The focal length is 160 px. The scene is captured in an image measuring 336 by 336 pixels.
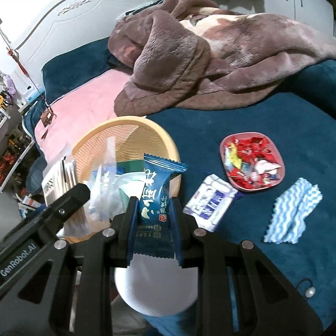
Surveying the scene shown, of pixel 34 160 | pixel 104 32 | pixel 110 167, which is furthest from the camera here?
pixel 34 160

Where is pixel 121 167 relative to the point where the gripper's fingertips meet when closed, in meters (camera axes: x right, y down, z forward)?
(-0.099, -0.034, 0.240)

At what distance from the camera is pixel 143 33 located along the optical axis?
0.380 metres

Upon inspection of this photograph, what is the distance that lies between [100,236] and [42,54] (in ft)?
3.834

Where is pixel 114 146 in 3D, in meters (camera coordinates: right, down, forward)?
(-0.106, -0.042, 0.299)

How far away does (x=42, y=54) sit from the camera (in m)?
0.559

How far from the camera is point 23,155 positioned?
26.98 inches

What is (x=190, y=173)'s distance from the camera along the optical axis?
33.9cm

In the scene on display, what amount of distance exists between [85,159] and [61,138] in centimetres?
28.1

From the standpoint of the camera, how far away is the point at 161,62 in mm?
336

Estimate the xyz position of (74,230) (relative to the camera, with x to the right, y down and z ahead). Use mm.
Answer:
(-83, 58, 118)

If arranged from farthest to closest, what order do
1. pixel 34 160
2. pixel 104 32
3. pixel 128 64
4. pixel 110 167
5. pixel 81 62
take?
pixel 34 160
pixel 104 32
pixel 81 62
pixel 128 64
pixel 110 167

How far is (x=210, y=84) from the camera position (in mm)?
401

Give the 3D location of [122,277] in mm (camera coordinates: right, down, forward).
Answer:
(-46, 123, 140)

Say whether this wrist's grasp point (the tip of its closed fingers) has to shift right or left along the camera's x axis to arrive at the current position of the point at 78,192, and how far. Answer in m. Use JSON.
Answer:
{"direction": "left", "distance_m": 0.063}

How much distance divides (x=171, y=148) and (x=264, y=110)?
0.341 metres

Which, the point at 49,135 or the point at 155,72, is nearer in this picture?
the point at 155,72

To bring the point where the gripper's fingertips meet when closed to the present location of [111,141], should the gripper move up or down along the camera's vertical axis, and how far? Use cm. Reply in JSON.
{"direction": "up", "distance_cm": 8.8}

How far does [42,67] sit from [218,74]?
105.3cm

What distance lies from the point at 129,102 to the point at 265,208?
1.462ft

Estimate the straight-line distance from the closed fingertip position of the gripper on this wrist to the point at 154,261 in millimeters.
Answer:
65

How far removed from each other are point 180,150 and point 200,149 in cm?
4.8

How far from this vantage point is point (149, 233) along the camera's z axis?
0.346 feet

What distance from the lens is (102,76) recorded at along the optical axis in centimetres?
66.7

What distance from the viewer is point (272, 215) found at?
0.838ft

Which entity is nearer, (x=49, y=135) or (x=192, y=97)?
(x=192, y=97)
